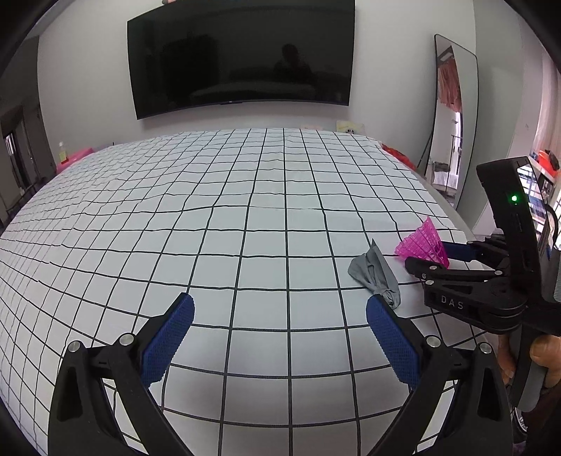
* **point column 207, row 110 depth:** 115.7 cm
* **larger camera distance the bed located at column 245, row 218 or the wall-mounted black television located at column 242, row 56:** the wall-mounted black television
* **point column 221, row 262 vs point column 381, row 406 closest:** point column 381, row 406
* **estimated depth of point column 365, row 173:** 35.8 cm
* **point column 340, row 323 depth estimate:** 16.1 cm
